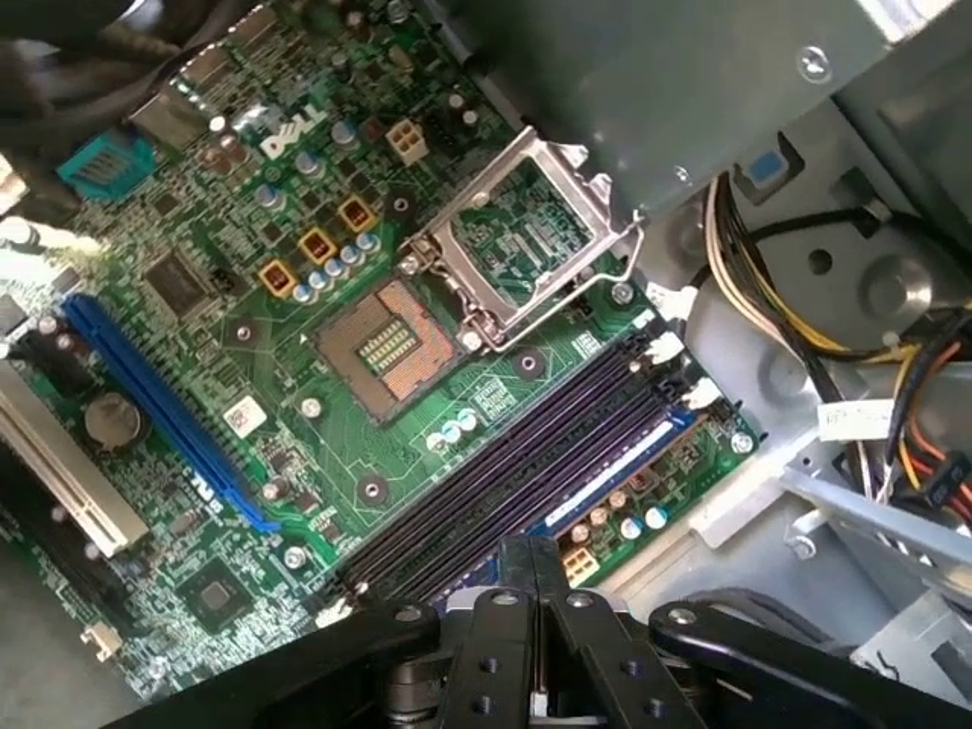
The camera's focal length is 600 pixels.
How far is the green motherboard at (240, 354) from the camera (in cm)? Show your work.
Physical size ~ 24.1 cm
Edge pixels: (26, 552), (499, 117)
Apparent size = sqrt((499 - 26)**2 + (552 - 117)**2) = 643 px
Depth = focal length * physical size / apparent size = 600 * 24.1 / 643 = 22.5 cm
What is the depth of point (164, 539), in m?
0.225
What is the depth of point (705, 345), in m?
0.234
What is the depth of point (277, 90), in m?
0.220
